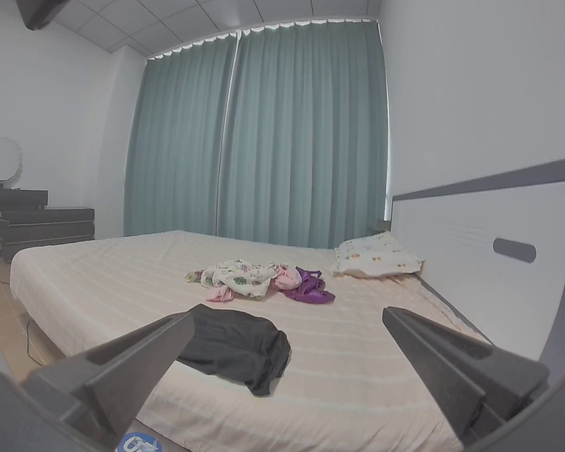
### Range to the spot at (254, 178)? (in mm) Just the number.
2088

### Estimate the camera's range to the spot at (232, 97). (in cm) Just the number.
205.3

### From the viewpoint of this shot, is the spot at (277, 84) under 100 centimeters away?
no

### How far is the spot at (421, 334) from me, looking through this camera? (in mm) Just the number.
67

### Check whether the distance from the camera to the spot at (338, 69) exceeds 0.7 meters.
yes

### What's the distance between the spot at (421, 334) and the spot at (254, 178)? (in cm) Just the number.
211.4

